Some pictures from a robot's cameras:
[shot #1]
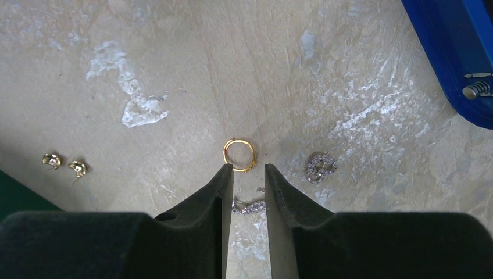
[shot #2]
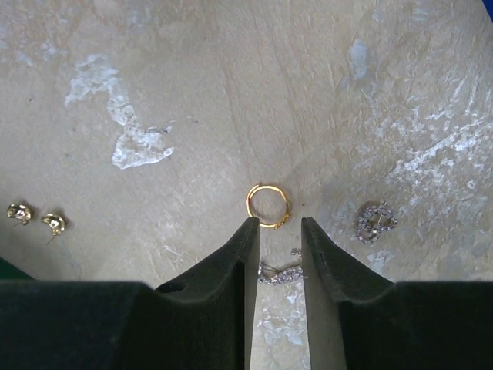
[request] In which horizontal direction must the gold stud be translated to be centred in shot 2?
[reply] right
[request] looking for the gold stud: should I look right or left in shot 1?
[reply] left
